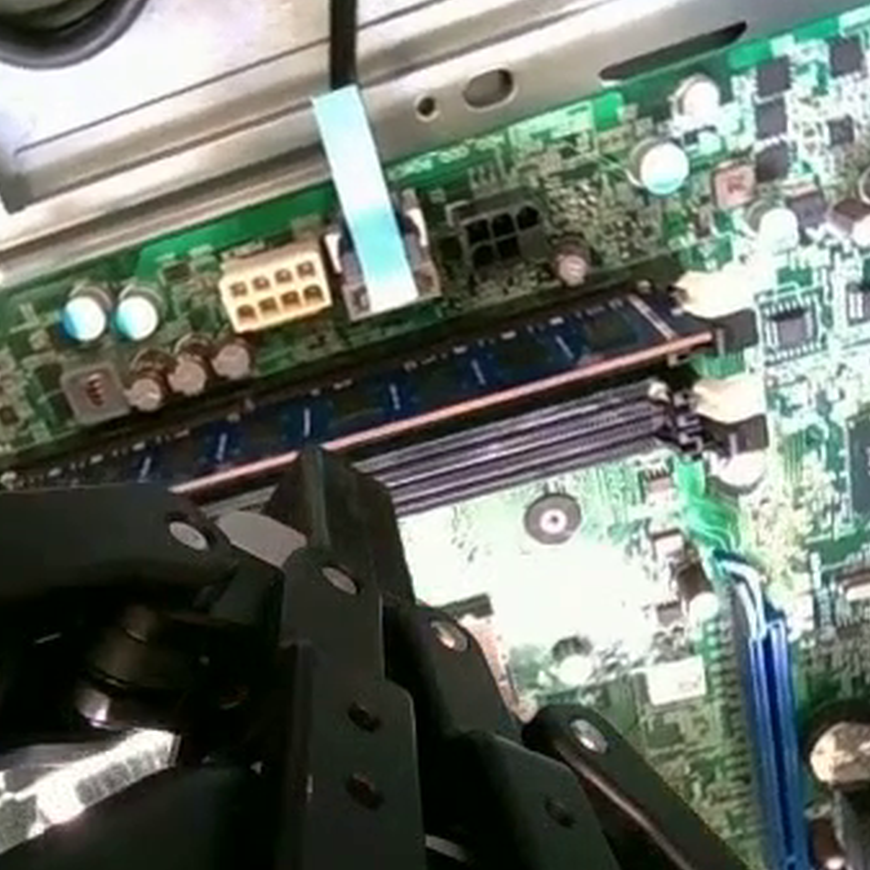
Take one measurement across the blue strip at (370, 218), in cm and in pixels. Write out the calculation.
Actual span ~ 3.6 cm
Opposite edges: (334, 91), (396, 307)
Apparent span = sqrt((396 - 334)**2 + (307 - 91)**2) = 225 px
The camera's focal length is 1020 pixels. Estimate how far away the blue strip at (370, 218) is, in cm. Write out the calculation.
Depth = focal length * actual span / apparent span = 1020 * 3.6 / 225 = 16.3 cm
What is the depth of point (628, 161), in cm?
18.2
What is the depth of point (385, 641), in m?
0.124
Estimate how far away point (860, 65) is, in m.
0.173
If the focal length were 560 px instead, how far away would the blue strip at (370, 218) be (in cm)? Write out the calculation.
Depth = focal length * actual span / apparent span = 560 * 3.6 / 225 = 9.0 cm
